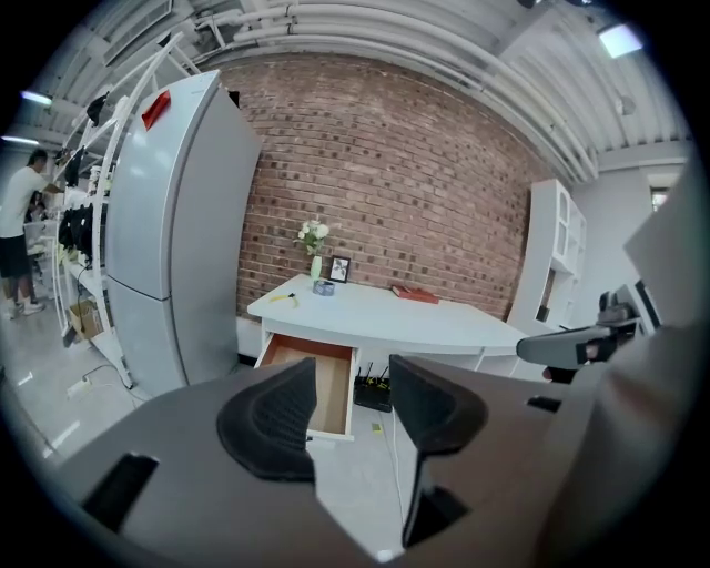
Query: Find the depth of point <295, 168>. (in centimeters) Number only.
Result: 83.8
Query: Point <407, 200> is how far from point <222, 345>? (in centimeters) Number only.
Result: 139.6
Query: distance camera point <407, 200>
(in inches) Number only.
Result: 36.8
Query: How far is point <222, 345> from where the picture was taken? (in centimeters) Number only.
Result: 78.2
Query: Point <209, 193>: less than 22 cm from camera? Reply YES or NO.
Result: NO.
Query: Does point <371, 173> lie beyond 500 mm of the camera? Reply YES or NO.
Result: YES.
